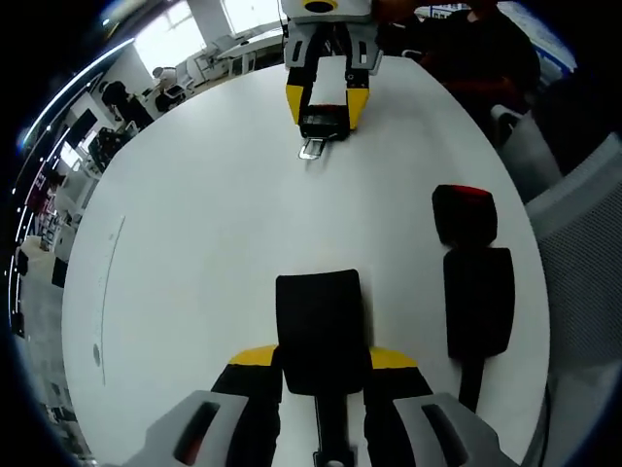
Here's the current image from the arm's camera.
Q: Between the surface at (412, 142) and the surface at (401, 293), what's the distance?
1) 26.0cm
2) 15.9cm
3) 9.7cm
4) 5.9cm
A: 2)
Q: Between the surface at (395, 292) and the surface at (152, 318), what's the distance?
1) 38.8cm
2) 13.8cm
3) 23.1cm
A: 3)
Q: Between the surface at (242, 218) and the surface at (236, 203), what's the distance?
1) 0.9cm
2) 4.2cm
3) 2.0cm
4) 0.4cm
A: 3)
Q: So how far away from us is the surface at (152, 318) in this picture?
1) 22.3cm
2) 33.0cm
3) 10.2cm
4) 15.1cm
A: 4)
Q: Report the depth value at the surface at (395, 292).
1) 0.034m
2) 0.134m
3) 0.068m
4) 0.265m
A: 2)
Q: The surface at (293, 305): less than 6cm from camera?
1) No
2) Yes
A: 1)
